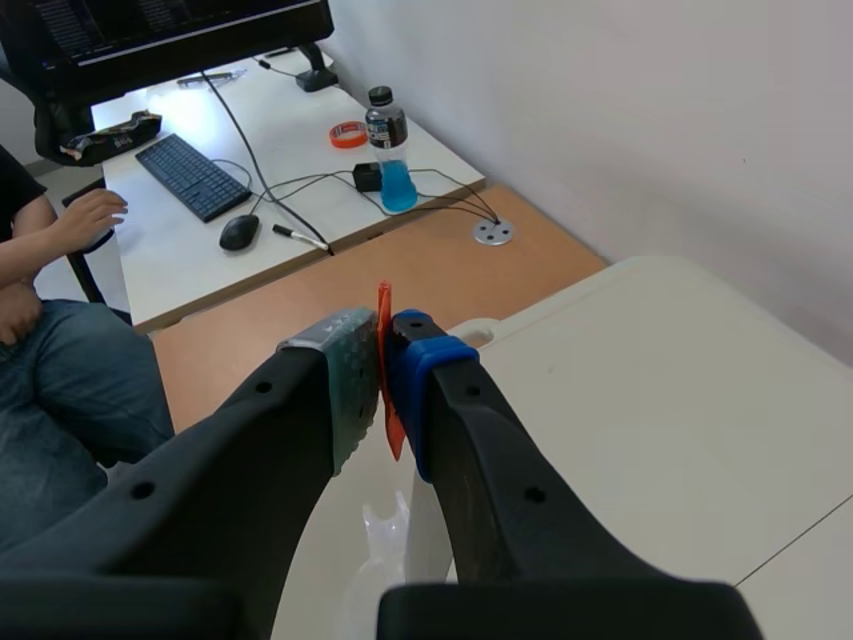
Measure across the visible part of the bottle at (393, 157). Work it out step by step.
Actual size ≈ 22.7 cm
Opposite edges: (379, 86), (404, 211)
Size in the image = √((404 - 379)² + (211 - 86)²) = 127 px
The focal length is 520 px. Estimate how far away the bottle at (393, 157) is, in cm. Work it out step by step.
Distance from the camera = focal length × actual size / size in the image = 520 × 22.7 / 127 = 92.9 cm
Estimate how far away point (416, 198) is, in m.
1.001
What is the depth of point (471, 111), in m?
1.004
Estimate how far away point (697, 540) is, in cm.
34.6
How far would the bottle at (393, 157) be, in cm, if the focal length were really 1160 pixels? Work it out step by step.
Distance from the camera = focal length × actual size / size in the image = 1160 × 22.7 / 127 = 207.3 cm
